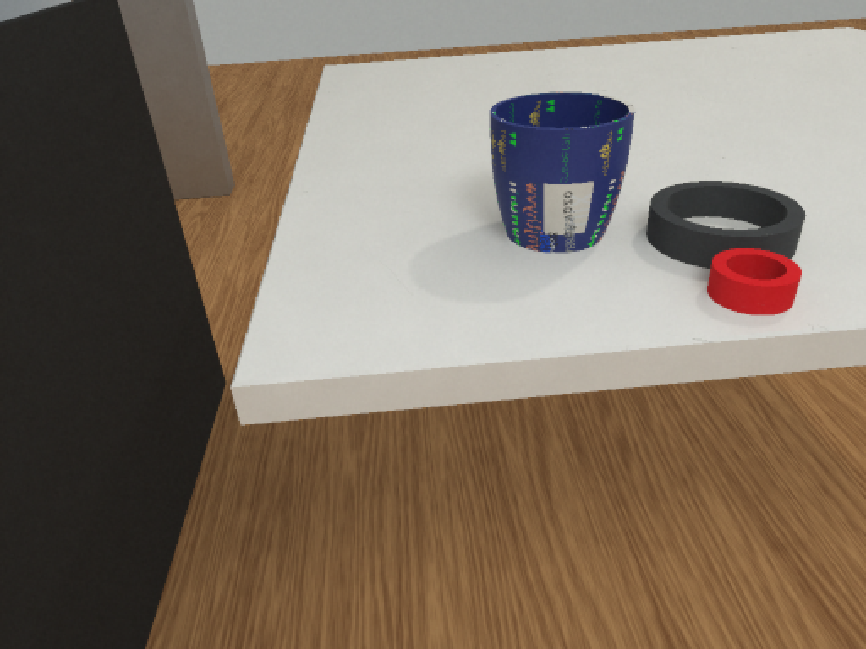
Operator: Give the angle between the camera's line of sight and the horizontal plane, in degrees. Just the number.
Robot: 33
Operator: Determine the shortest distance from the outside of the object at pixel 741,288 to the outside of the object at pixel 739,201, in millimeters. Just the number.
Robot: 6
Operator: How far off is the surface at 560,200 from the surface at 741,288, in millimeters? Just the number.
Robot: 121
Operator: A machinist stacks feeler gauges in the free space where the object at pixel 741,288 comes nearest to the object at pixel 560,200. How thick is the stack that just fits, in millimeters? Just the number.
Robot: 77
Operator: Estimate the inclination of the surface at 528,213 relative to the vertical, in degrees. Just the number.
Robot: 11
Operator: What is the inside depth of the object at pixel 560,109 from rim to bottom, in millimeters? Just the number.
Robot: 80
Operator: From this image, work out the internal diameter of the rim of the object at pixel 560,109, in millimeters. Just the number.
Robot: 87
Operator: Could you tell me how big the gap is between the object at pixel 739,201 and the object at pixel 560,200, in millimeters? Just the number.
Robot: 23
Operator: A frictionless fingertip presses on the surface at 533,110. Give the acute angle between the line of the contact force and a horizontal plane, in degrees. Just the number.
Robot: 1
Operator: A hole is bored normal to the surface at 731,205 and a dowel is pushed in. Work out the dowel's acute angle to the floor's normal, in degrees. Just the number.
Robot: 90
